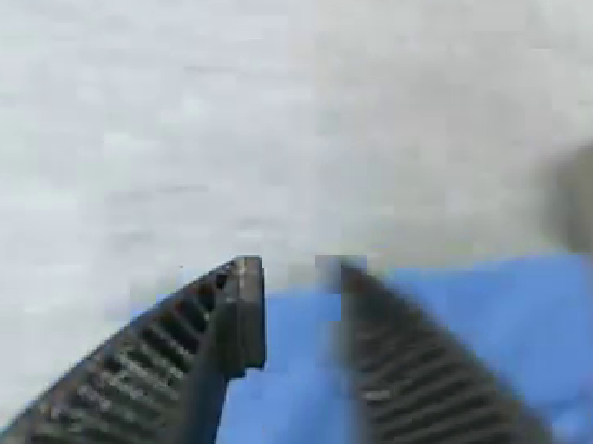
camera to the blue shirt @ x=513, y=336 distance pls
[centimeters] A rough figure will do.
The depth is 29cm.
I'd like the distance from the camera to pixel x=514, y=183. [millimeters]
That's 319mm.
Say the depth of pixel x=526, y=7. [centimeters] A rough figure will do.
About 33cm from the camera.
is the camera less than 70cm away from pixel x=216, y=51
Yes.
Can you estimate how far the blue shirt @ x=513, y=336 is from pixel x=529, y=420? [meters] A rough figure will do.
My estimate is 0.21m.
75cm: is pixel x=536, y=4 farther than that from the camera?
No.
